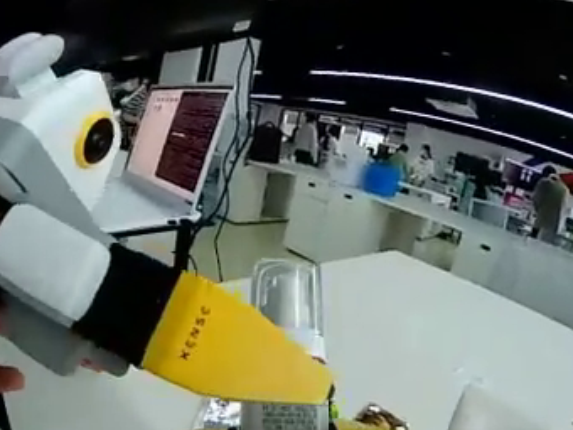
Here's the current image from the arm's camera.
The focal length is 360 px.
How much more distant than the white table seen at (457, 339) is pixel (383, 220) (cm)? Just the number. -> 227.8
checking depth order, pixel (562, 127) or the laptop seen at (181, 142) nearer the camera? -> laptop seen at (181, 142)
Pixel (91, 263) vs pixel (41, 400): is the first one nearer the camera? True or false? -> True
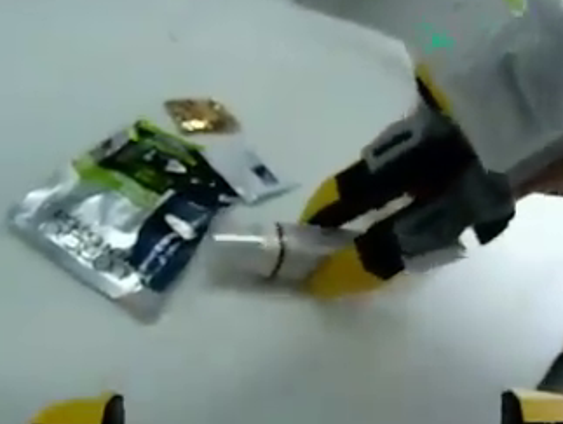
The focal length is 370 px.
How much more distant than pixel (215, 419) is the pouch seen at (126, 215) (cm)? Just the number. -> 6.8
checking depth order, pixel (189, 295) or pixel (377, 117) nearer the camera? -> pixel (189, 295)
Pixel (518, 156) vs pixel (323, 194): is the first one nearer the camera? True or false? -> True
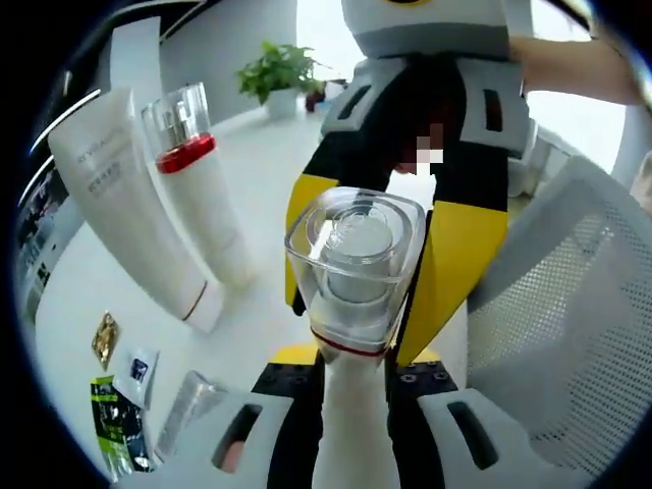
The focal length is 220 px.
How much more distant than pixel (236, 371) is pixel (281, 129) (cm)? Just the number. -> 45.0
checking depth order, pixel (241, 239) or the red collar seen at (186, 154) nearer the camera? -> red collar seen at (186, 154)
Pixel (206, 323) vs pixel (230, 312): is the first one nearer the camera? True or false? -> True
